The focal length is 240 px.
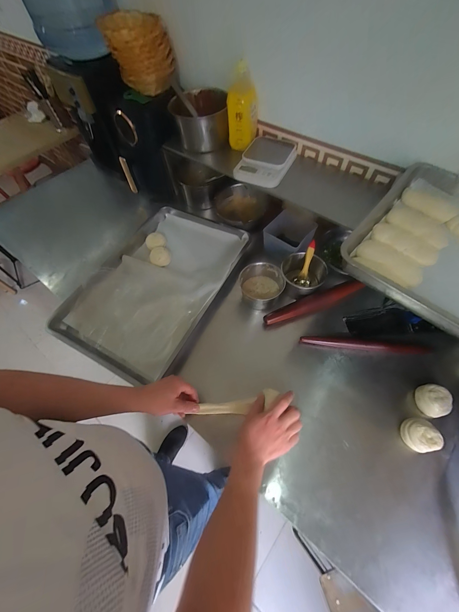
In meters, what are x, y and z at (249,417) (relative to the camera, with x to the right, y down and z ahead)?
(0.047, 0.254, 0.538)

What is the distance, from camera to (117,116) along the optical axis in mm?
802

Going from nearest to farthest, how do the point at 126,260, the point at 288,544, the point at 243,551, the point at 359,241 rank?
the point at 243,551, the point at 359,241, the point at 126,260, the point at 288,544

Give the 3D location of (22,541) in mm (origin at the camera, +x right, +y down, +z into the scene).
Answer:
(-156, 177, 177)

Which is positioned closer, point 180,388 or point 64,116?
point 180,388

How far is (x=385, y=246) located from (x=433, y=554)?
610mm

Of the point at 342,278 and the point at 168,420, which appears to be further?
the point at 168,420

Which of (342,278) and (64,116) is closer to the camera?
(342,278)

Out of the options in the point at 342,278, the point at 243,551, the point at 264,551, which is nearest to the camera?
the point at 243,551

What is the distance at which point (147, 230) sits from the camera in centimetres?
86.3

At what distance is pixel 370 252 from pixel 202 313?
442 millimetres

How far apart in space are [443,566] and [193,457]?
112.1 cm

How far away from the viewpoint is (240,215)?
36.01 inches

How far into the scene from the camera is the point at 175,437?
130.9 centimetres

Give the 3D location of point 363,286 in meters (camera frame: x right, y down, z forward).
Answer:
(0.388, -0.056, 0.684)

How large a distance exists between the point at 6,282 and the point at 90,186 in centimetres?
118.9

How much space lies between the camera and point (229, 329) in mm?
776

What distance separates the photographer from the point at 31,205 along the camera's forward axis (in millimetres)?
1512

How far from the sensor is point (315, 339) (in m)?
0.64

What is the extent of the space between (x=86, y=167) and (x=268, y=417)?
138.1 cm

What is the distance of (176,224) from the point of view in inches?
35.22

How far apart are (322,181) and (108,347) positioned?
821 mm

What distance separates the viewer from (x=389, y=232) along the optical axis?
525 millimetres
